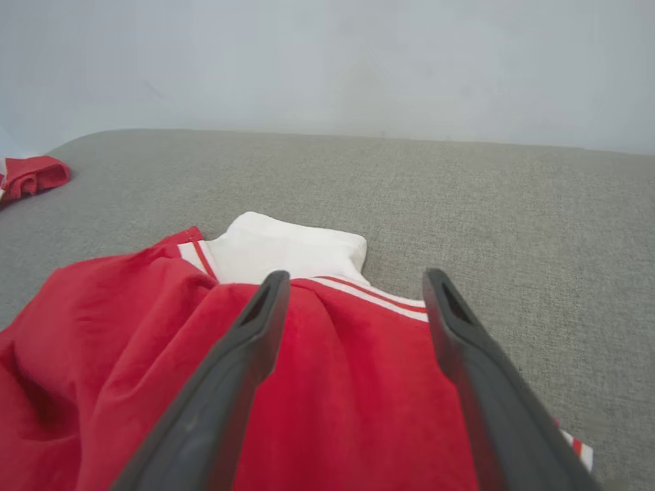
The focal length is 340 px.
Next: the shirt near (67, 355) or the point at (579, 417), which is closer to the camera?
The point at (579, 417).
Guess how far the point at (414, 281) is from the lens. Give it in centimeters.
20.0 cm.
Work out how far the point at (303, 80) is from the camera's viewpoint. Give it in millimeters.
491 mm.
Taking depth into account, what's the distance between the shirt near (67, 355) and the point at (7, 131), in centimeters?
105.7 cm.
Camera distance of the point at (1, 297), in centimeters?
26.9 cm.
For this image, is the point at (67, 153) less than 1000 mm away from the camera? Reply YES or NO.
YES.
